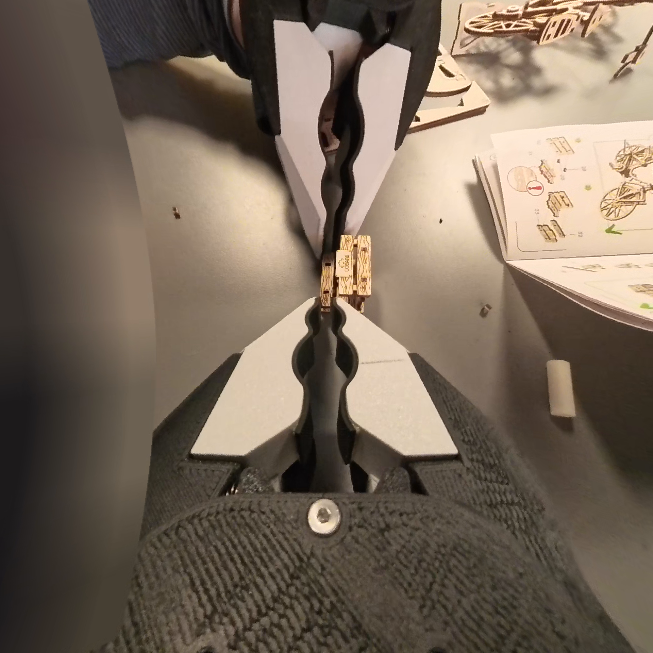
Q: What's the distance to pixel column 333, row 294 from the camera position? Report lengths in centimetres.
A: 15.6 centimetres.
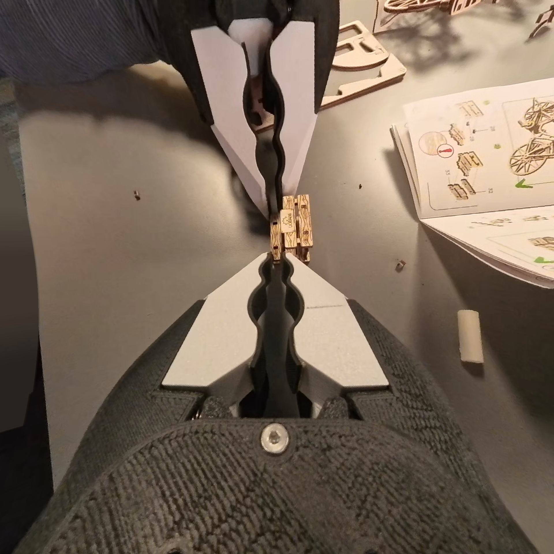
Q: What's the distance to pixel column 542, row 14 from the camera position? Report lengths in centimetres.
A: 19.3 centimetres.
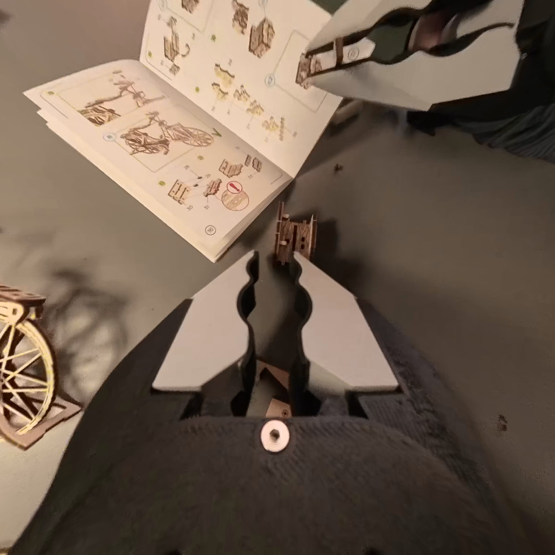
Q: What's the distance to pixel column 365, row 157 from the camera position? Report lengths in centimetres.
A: 18.9 centimetres.
